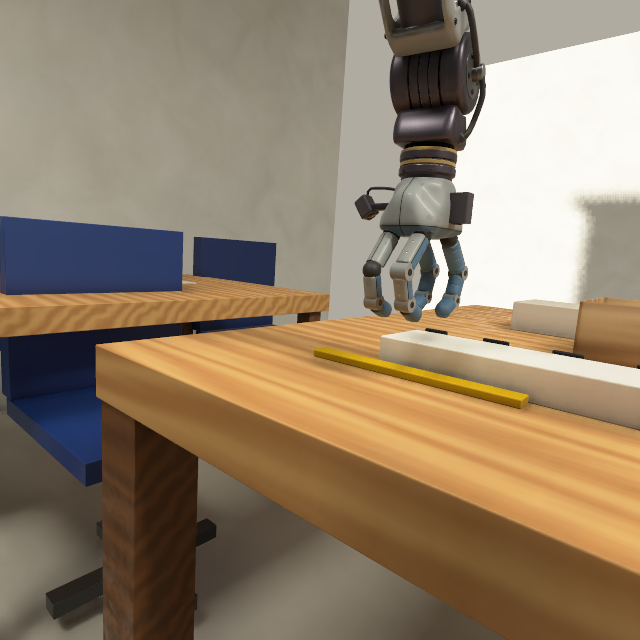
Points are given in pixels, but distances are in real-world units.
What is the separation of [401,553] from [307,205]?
3.67 meters

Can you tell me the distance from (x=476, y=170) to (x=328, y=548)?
526.9 cm

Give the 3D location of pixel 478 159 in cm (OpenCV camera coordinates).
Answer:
(194.8, -197.3, 557.8)

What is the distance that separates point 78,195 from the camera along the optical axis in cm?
245.5

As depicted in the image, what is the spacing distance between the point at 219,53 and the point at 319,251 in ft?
5.44

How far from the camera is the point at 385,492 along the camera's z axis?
0.29m

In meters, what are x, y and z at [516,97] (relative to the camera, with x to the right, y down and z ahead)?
(2.269, -2.569, 5.240)

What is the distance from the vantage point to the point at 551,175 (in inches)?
198.98

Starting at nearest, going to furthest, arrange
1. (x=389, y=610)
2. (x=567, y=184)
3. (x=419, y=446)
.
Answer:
(x=419, y=446)
(x=389, y=610)
(x=567, y=184)

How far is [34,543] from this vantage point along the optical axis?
134.4 cm

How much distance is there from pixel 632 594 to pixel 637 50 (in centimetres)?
590.3

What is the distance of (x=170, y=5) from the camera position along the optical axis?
268.1cm

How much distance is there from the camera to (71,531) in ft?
4.62

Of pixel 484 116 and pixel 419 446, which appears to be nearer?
pixel 419 446

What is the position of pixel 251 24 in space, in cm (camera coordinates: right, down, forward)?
(-47.1, -203.1, 311.9)

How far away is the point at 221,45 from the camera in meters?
2.97

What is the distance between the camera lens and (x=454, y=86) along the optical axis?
435mm

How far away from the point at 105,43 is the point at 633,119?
479.4 cm

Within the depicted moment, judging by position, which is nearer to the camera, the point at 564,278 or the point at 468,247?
the point at 564,278

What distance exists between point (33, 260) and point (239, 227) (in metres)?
2.27

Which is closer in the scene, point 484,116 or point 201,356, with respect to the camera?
point 201,356

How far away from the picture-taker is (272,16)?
10.632 ft

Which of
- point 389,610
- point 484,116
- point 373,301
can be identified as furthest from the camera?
point 484,116
